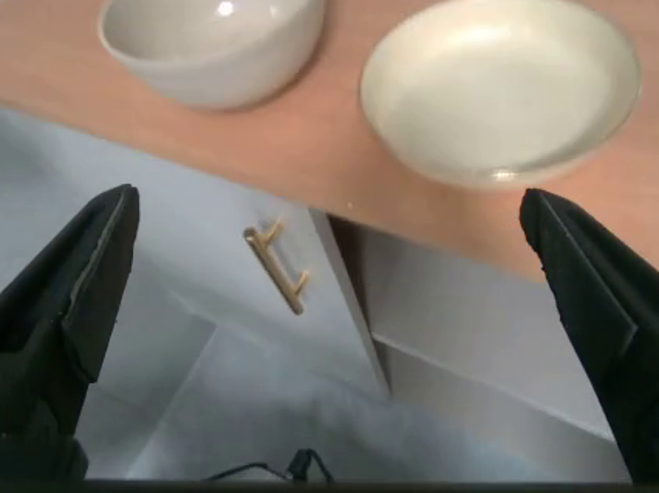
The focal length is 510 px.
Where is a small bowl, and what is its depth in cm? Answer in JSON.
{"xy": [214, 11], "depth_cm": 37.9}
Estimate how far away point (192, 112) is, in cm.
34.1
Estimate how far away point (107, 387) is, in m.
0.900
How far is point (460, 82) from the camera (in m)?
0.289
